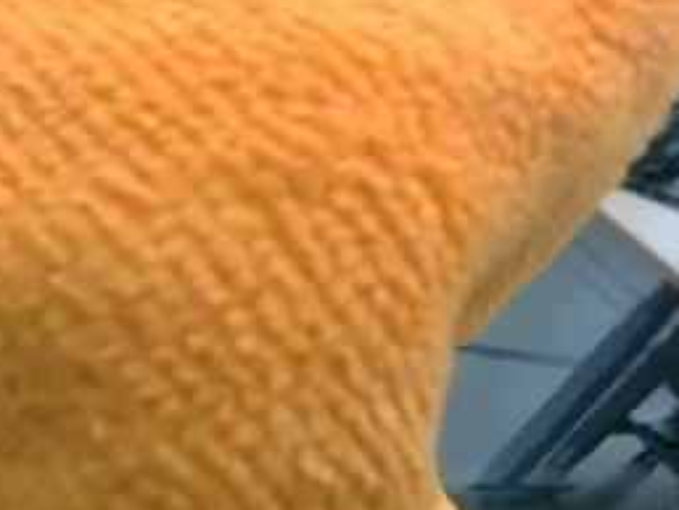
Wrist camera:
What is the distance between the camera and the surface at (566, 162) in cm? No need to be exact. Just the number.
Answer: 8
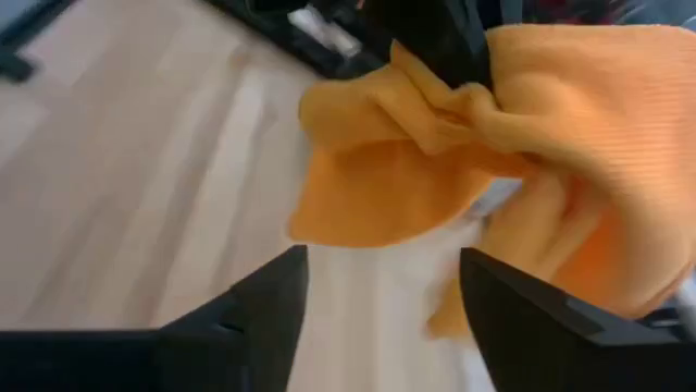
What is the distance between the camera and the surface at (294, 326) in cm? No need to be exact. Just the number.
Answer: 9
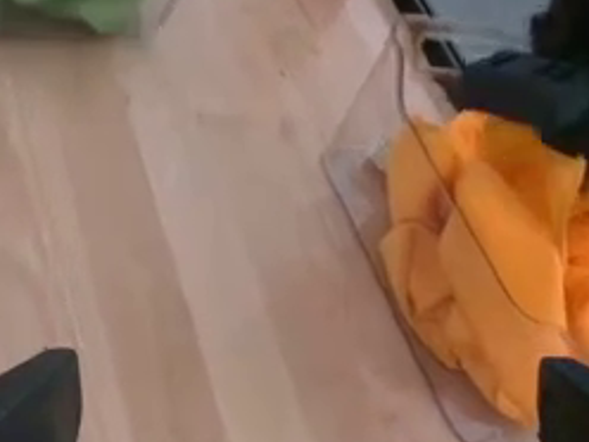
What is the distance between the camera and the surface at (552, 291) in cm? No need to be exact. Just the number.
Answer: 38
